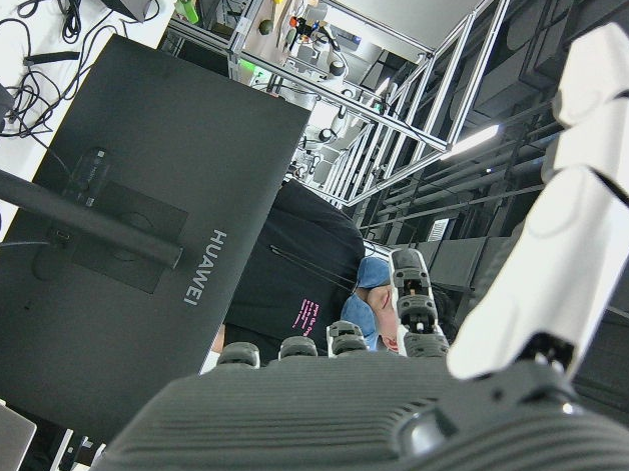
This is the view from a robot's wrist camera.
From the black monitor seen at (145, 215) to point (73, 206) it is 0.106 m.
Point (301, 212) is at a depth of 1.448 m.
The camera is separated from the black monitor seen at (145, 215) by 0.639 m.
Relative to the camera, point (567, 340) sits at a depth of 0.080 m.
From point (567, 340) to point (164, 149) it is 0.643 m.
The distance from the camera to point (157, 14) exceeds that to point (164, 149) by 0.364 m.
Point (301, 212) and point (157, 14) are 0.668 m apart.
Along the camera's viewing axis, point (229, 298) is 0.644 m out.
